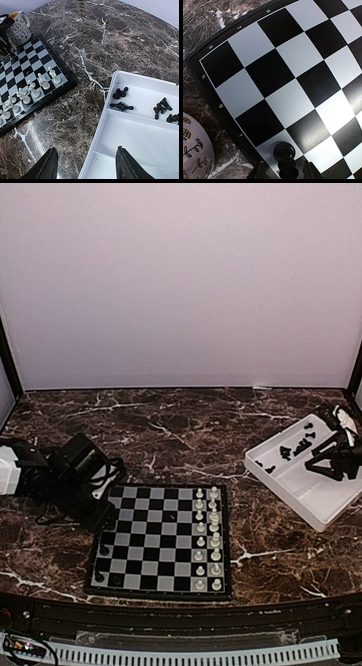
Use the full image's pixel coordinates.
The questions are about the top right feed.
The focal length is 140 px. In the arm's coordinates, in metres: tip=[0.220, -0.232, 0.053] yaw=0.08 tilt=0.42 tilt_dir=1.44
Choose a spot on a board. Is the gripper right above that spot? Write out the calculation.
Board: pixel (316, 79)
Where the gripper would land: (284, 168)
Offset right in the picture ≈ 0.032 m
Offset up in the picture ≈ 0.068 m
Picture right, in the arm's axes = (cos(yaw), sin(yaw)) = (cos(0.08), sin(0.08)) = (0.997, 0.080)
Picture up, in the arm's axes = (-sin(yaw), cos(yaw)) = (-0.080, 0.997)
Move = offset right * picture right + offset up * picture up = 0.032 * (0.997, 0.080) + 0.068 * (-0.080, 0.997) = (0.026, 0.070) m
New position = tip + move = (0.220, -0.232) + (0.026, 0.070) = (0.246, -0.162) m
Length of the move = sqrt(0.026^2 + 0.070^2) = 0.075 m
Lined up (within 0.02 m)? 0.075 >= 0.02, so no
